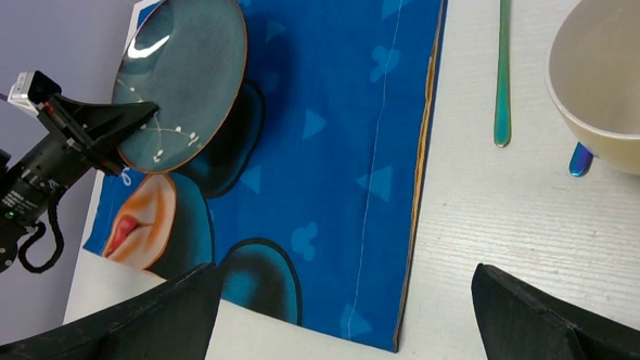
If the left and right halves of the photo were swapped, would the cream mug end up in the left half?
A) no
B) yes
B
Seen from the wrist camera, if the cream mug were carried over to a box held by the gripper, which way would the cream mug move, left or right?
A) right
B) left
B
